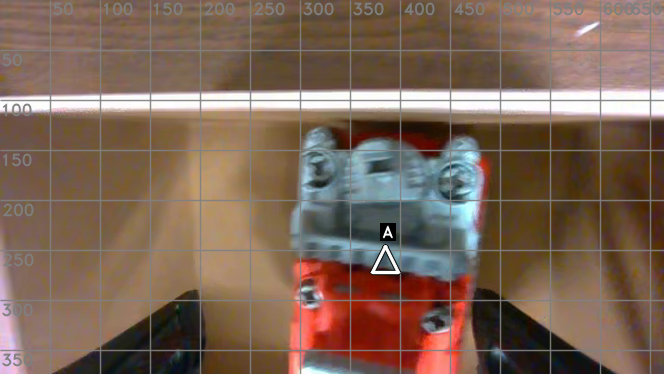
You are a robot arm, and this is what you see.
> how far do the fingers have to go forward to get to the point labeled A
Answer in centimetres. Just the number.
1.2
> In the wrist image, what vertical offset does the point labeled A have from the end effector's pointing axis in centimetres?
up: 0.9
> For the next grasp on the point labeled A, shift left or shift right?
right
